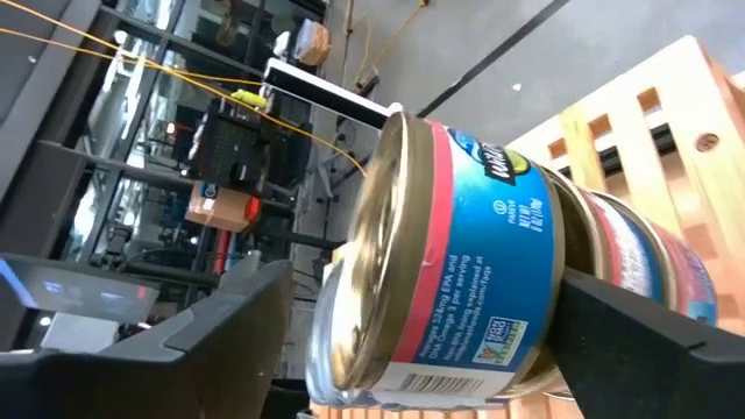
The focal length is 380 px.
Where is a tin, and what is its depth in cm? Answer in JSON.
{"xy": [454, 261], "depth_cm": 8.4}
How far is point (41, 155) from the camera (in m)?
2.994
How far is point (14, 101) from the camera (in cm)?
294.9
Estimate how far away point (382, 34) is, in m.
3.312
